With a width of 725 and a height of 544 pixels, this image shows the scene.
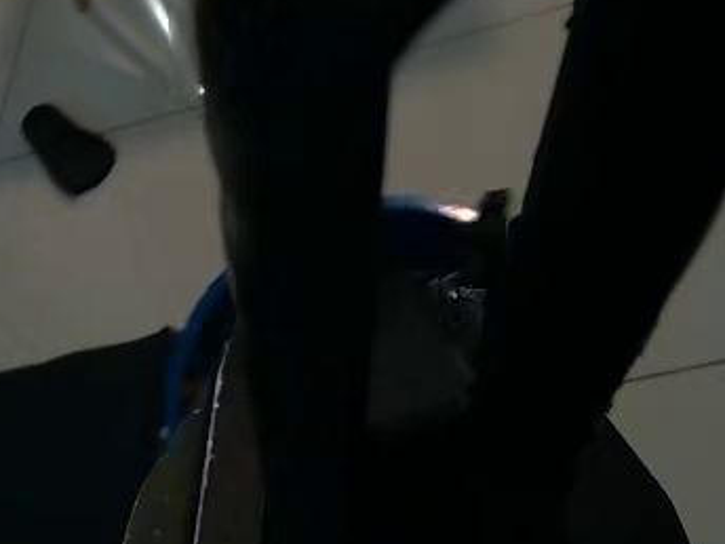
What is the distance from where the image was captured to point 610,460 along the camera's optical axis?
0.080 m

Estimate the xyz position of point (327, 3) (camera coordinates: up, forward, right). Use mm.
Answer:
(14, 45, -2)

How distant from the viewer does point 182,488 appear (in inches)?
2.92

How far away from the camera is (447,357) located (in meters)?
0.077

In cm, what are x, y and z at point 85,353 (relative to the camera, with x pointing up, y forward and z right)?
(-8.5, 89.0, -29.3)

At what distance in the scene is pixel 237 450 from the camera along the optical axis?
2.96 inches

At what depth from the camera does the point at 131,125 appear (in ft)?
3.574

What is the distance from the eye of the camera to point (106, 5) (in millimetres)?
1279

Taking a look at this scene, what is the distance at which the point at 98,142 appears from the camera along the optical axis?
107.2cm

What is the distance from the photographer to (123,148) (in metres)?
1.069

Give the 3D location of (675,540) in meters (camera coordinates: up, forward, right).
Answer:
(-0.022, 0.075, 0.026)

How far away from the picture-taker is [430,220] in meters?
0.585
